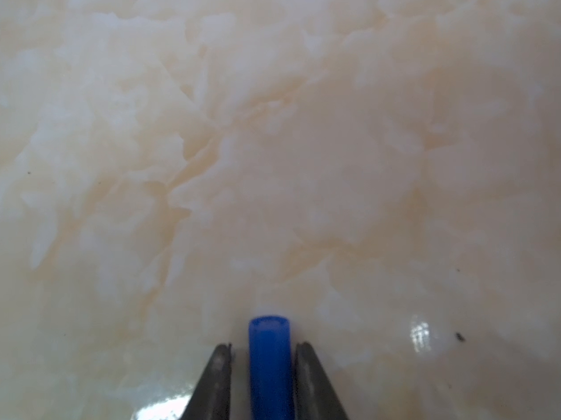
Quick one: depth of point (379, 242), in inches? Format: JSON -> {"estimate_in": 4.0}
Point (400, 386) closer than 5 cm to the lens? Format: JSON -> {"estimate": false}
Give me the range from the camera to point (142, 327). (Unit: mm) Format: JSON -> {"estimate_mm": 104}
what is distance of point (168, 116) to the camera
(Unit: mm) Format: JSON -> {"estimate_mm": 105}
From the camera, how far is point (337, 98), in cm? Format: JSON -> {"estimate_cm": 10.3}
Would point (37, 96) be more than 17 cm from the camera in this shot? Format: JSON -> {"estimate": false}
